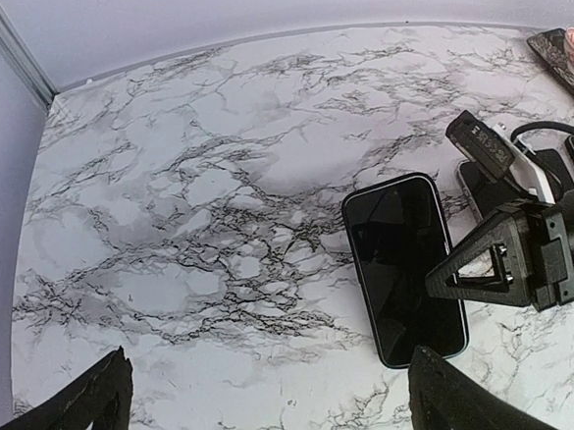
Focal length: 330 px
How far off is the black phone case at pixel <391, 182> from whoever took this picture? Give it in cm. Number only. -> 26.2
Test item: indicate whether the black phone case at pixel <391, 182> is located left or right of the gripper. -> right
